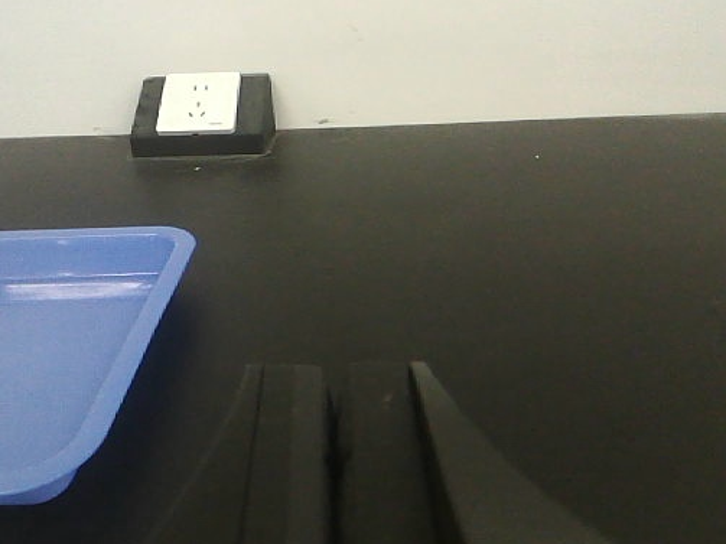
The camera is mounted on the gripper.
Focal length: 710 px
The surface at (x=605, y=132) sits 762 mm from the camera.
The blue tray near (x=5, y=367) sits 425 mm from the camera.
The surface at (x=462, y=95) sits 804 mm from the camera.
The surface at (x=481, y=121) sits 811 mm from the camera.
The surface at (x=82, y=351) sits 442 mm from the camera.
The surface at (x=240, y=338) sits 451 mm from the camera.
